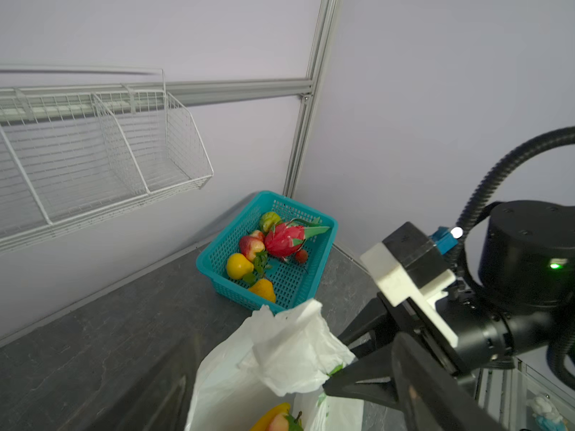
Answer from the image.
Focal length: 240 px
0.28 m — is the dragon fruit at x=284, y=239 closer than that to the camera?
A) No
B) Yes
A
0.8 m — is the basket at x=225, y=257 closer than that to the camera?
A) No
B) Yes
B
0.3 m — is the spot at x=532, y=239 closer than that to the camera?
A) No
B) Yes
B
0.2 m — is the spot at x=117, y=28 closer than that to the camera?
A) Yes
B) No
B
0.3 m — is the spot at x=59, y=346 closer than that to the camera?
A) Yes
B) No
B
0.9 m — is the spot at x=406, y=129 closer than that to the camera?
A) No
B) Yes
B
